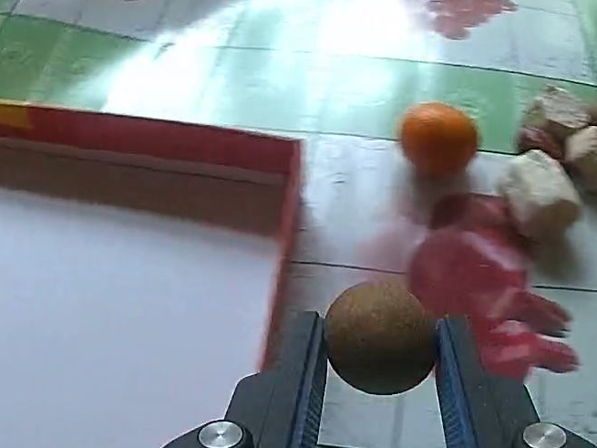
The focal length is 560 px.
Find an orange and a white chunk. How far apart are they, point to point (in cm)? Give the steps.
Orange: pixel (437, 136), depth ≈ 22.3 cm
White chunk: pixel (544, 202), depth ≈ 20.7 cm
Difference in the image plane ≈ 4.7 cm
Depth difference = 22.3 − 20.7 = 1.6 cm
Total distance = √(difference in the image plane² + depth difference²) = √(4.7² + 1.6²) = 5.0 cm
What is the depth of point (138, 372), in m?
0.171
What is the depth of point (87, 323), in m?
0.178
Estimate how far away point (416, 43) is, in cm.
29.6
